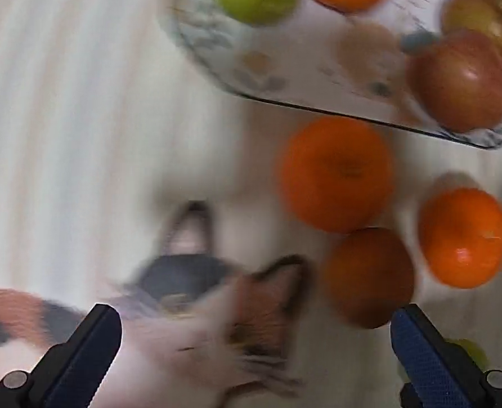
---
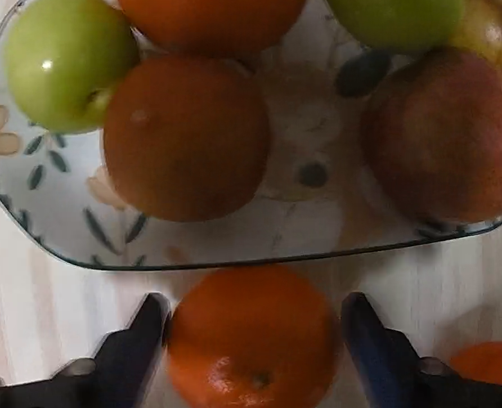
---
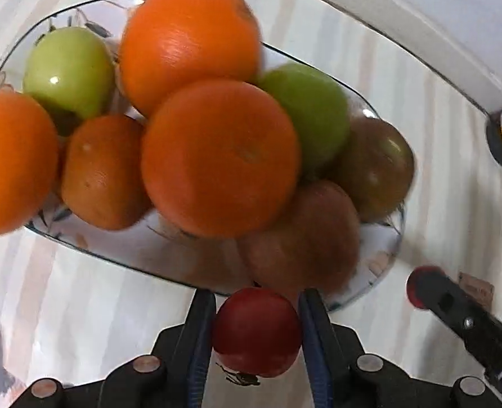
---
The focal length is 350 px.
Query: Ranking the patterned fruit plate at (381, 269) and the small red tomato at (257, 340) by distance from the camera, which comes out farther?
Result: the patterned fruit plate
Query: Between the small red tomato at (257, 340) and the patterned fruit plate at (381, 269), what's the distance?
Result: 13.5 cm
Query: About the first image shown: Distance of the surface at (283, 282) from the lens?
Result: 20.4 cm
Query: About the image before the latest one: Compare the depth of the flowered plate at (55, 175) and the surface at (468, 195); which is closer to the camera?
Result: the surface at (468, 195)
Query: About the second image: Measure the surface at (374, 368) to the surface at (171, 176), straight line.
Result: 7.4 cm
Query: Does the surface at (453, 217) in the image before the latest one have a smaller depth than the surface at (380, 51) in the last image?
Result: yes
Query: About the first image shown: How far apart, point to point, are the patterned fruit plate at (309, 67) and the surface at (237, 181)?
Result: 8.5 cm
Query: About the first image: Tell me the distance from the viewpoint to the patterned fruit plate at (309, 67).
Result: 20.4 cm
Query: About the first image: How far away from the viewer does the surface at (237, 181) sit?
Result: 20.5 cm
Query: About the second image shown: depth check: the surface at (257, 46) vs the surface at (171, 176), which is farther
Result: the surface at (257, 46)
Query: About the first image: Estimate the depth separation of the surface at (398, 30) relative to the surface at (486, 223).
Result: 4.7 cm
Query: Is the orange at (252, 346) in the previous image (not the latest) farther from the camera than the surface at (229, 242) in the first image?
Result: no
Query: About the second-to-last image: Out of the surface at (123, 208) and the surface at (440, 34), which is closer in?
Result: the surface at (440, 34)
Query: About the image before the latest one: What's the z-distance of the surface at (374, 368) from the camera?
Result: 8.0 cm
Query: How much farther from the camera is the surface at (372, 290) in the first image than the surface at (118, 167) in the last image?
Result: 2.2 cm
